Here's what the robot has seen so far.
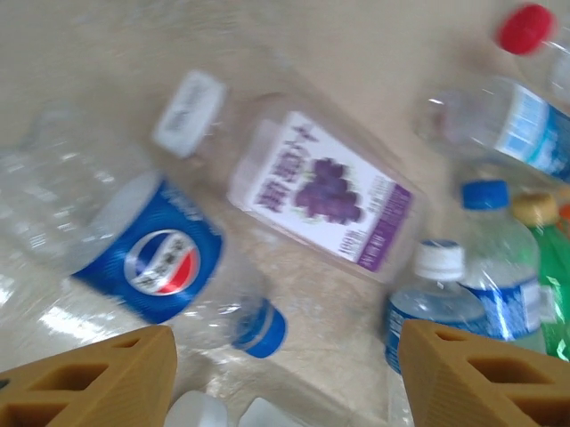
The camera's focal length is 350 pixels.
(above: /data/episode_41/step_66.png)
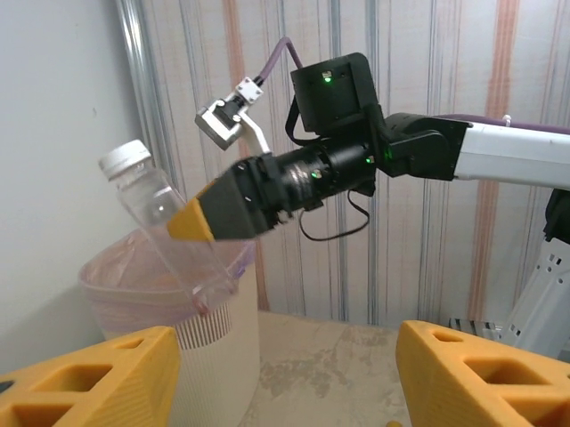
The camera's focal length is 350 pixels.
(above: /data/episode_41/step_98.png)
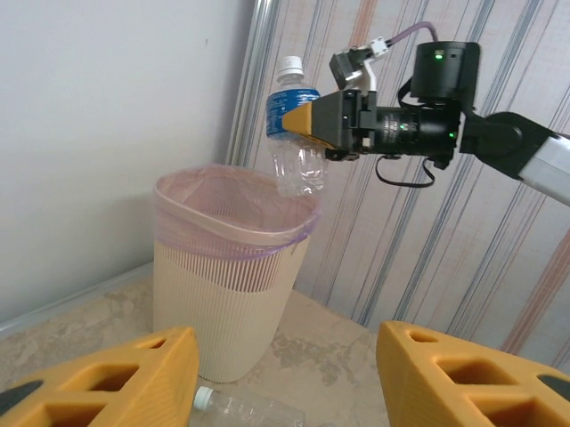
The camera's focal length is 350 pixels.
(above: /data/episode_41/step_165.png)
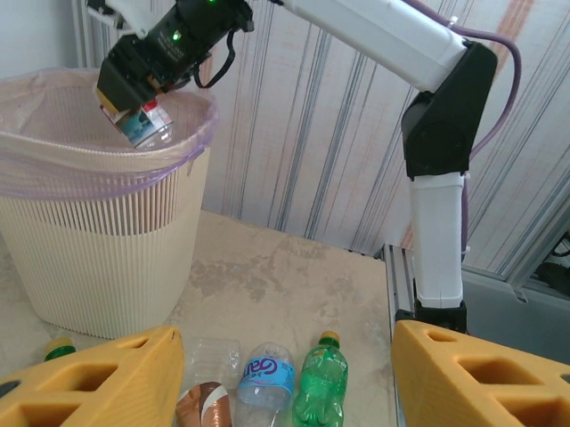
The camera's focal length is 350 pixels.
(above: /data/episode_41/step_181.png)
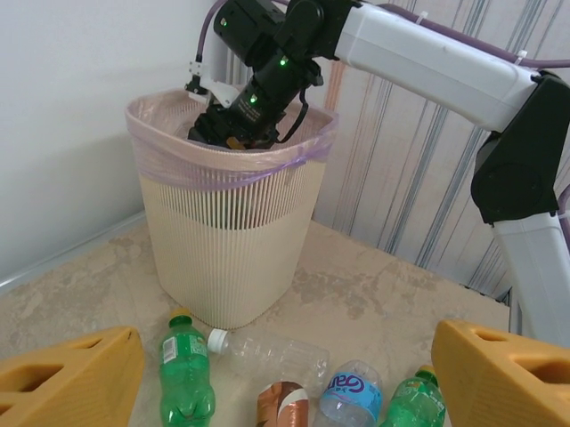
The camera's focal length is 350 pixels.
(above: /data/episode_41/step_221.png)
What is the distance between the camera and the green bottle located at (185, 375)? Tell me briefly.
16.0 inches from the camera.
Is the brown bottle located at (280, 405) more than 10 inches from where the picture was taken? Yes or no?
Yes.
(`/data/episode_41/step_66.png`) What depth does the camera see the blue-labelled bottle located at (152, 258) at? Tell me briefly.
Close to 5.2 inches.
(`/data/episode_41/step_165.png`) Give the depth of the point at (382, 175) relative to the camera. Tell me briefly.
The camera is 31.3 inches from the point at (382, 175).
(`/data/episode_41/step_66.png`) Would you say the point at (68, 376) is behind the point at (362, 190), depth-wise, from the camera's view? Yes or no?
No.
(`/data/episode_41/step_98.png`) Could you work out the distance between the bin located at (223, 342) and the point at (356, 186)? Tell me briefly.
My estimate is 12.6 inches.
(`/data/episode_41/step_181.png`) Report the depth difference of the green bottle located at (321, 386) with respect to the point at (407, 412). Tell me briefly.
Close to 13.8 inches.
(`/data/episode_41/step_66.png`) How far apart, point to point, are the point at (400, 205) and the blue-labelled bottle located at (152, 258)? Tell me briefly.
Roughly 5.5 inches.
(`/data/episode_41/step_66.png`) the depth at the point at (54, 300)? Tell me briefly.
Estimated at 6.8 inches.
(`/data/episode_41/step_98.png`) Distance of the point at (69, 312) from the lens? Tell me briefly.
Approximately 30.3 inches.
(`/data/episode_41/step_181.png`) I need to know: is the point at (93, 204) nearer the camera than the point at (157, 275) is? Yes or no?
Yes.
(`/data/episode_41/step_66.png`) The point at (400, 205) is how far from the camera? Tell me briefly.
It's 8.0 inches away.
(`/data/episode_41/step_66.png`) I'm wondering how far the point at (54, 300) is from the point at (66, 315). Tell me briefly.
They're about 0.4 inches apart.
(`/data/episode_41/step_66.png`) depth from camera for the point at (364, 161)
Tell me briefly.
It's about 7.5 inches away.
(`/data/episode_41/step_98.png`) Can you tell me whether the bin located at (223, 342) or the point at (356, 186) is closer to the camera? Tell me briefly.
Looks like the point at (356, 186).
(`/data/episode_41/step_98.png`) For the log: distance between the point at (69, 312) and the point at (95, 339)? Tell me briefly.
Just about 4.4 inches.
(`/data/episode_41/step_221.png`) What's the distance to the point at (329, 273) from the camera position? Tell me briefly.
Around 26.5 inches.
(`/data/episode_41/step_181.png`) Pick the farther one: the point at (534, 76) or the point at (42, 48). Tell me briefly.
Farther: the point at (42, 48)
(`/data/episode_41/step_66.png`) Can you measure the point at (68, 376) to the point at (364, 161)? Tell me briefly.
~6.3 inches
